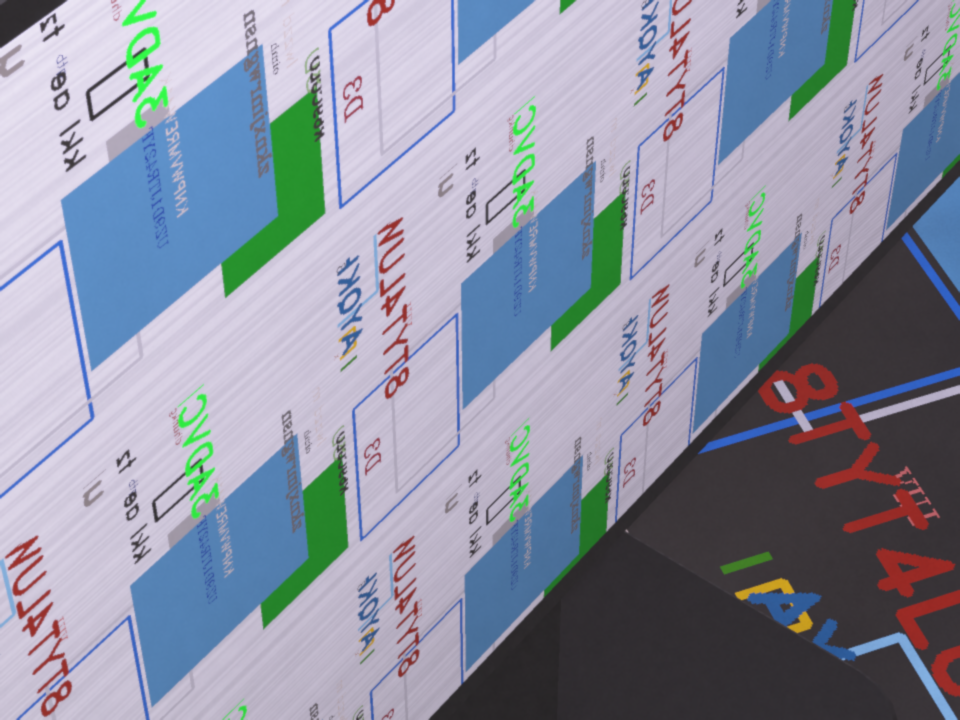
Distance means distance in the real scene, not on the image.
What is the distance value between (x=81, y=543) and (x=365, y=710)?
169 millimetres

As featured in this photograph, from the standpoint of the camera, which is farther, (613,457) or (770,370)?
(770,370)

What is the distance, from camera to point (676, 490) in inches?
34.40

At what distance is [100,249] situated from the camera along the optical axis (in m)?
0.440

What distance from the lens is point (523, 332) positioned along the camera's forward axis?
0.604m

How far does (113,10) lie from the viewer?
1.347ft

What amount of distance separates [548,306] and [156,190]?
181 mm

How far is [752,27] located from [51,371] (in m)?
0.253

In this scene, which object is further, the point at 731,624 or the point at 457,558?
the point at 731,624

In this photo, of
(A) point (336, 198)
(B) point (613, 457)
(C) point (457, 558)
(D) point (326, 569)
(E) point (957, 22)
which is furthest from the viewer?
(E) point (957, 22)

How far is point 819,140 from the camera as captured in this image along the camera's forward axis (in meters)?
0.707

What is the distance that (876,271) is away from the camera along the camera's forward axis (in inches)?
37.30

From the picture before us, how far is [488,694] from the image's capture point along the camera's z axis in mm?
728

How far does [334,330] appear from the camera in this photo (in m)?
0.525

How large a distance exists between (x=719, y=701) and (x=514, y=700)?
86 mm

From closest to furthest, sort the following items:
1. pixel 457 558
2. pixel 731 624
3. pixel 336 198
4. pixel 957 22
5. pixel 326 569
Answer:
pixel 336 198
pixel 326 569
pixel 457 558
pixel 957 22
pixel 731 624

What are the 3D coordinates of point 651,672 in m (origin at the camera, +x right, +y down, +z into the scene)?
(0.057, 0.103, 0.808)

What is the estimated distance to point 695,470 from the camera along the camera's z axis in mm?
880

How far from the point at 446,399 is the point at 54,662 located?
0.429 ft

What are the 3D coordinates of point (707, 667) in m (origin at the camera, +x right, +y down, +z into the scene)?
(0.075, 0.102, 0.810)

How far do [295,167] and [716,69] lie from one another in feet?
0.580

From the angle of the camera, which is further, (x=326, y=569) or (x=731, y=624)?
(x=731, y=624)

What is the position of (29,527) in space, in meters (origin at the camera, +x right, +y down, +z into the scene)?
(-0.086, 0.032, 0.464)
